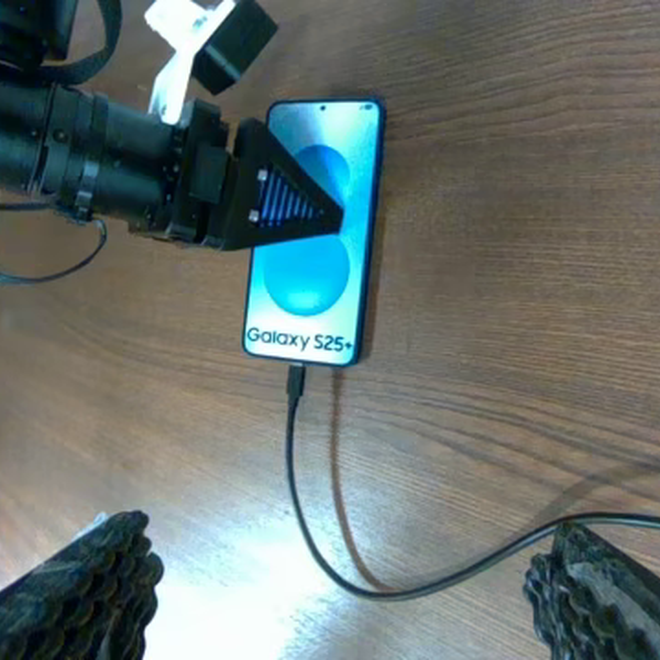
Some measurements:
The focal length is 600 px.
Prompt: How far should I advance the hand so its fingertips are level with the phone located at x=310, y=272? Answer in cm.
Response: 27.6

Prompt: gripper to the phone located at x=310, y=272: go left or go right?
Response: left

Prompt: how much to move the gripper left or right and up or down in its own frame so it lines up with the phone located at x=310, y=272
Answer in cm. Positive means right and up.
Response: (-2.7, -5.0)

